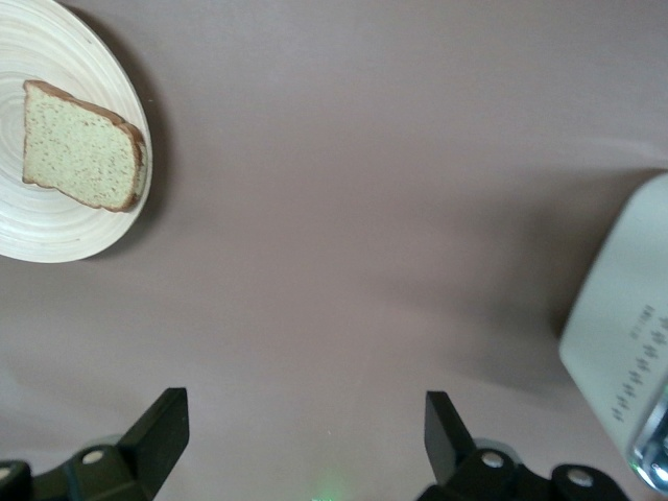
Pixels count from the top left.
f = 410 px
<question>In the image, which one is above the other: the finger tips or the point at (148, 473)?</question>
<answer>In the image, the finger tips are above the point at (148, 473).</answer>
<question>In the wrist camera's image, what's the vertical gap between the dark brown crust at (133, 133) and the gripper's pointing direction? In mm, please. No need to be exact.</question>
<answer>Looks like 156 millimetres up.</answer>
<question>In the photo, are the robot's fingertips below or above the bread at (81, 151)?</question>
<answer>The robot's fingertips appear below the bread at (81, 151) in the photo.</answer>
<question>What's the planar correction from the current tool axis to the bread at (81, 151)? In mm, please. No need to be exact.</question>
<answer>Jog 276 millimetres to the left and 139 millimetres up.</answer>
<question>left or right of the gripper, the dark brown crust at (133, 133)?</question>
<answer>Left, as far as I can tell.</answer>
